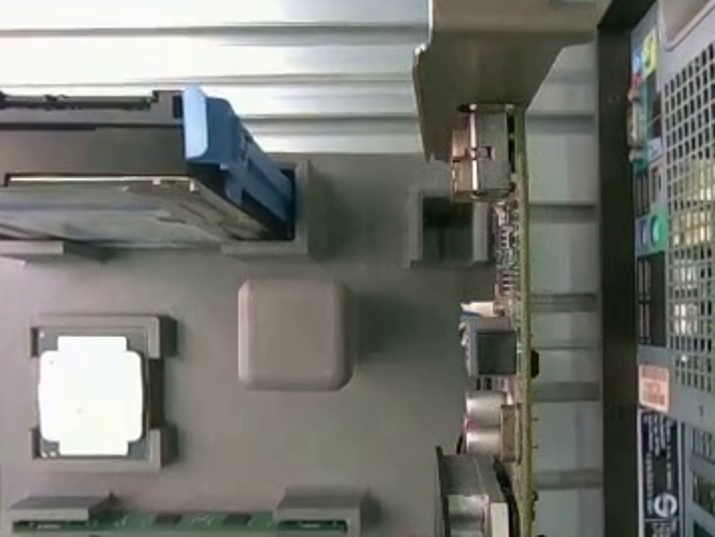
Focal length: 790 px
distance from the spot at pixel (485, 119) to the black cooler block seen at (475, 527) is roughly 0.071 m
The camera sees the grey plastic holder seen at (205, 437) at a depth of 0.347 m.
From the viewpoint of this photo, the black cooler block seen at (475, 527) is 0.129 m away.
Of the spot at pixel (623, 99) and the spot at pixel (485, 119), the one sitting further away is the spot at pixel (623, 99).
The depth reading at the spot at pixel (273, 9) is 0.364 m.
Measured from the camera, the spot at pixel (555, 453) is 0.341 m away.
